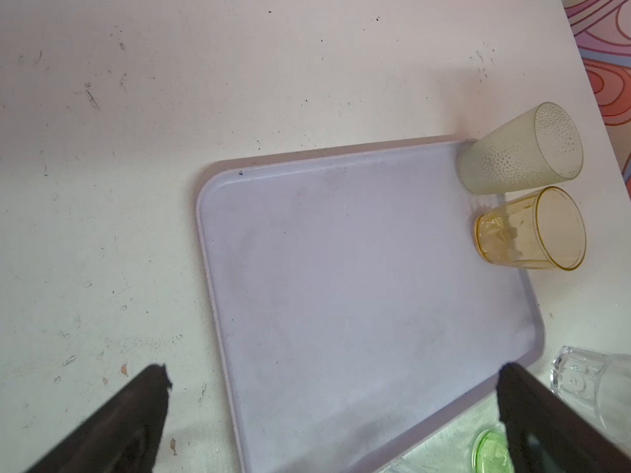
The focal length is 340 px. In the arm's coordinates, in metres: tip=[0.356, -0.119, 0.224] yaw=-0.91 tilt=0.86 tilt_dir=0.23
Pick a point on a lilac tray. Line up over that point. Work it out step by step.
Lilac tray: at (371, 325)
Spot straight below the gripper: (215, 334)
Gap right in the image ≈ 0.148 m
Gap up in the image ≈ 0.001 m
Image right, in the arm's axes = (cos(yaw), sin(yaw)) = (cos(-0.91), sin(-0.91)) = (0.614, -0.790)
Image up, in the arm's axes = (-sin(yaw), cos(yaw)) = (0.790, 0.614)
Move = gap right * image right + gap up * image up = 0.148 * (0.614, -0.790) + 0.001 * (0.790, 0.614) = (0.092, -0.116) m
Goal = tip + move = (0.356, -0.119) + (0.092, -0.116) = (0.448, -0.235) m
Distance to move = sqrt(0.092^2 + (-0.116)^2) = 0.148 m
Lined up before the move (within 0.02 m)? 0.148 >= 0.02, so no
